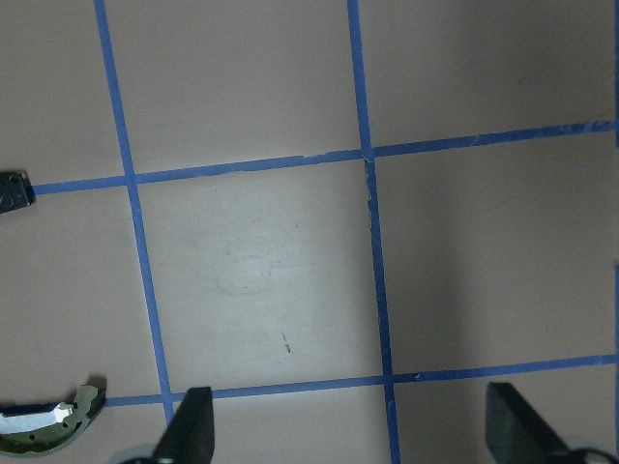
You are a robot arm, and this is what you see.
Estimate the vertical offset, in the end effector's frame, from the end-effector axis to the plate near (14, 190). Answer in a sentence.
You'd move 67 millimeters up.

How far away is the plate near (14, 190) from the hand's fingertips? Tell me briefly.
436 millimeters in a straight line.

